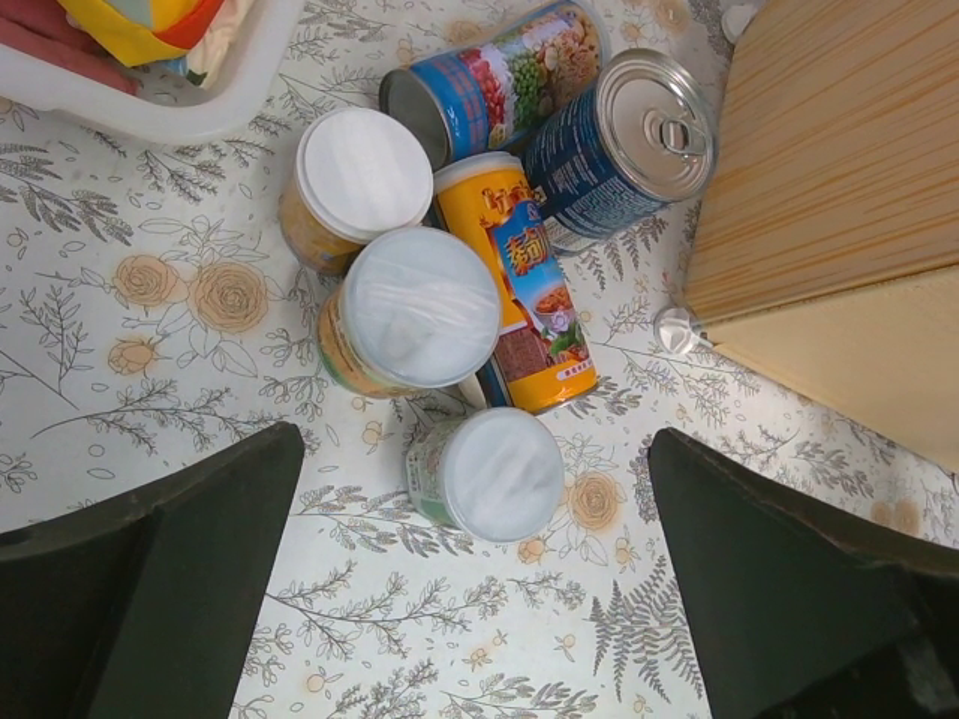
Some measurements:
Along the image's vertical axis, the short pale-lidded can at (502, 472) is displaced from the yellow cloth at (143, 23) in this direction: down.
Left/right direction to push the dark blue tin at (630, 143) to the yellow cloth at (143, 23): left.
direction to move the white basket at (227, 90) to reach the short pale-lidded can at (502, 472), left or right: right
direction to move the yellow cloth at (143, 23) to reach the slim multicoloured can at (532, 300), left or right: right
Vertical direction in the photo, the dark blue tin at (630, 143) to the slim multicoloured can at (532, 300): down.
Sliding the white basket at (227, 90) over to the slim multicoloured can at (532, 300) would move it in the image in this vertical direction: down.
